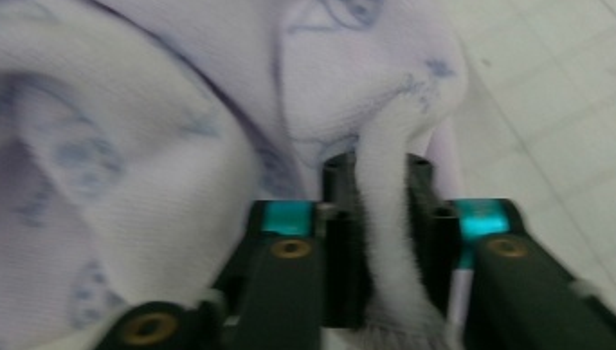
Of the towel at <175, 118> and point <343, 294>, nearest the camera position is point <343, 294>.
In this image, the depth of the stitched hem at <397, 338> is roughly 8 cm.
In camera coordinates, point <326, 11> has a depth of 12 cm.
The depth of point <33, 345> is 14 cm.
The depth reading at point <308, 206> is 8 cm.
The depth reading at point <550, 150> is 11 cm.
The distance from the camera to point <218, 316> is 6 cm.
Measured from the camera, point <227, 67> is 12 cm away.
